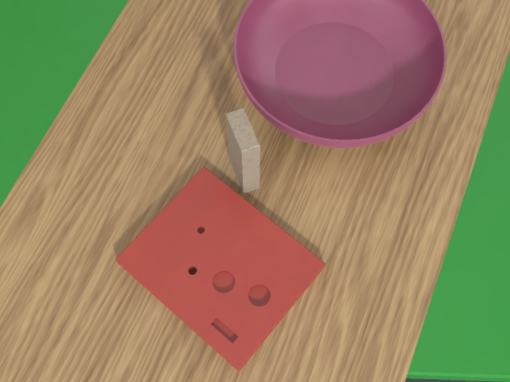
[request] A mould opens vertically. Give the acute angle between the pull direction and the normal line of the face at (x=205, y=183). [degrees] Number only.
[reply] 0
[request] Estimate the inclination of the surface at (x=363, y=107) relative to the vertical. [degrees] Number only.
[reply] 90
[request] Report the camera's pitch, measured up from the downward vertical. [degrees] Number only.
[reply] 21
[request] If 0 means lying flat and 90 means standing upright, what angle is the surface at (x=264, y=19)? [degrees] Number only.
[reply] 45
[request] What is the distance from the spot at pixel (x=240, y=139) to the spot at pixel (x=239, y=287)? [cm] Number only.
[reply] 12
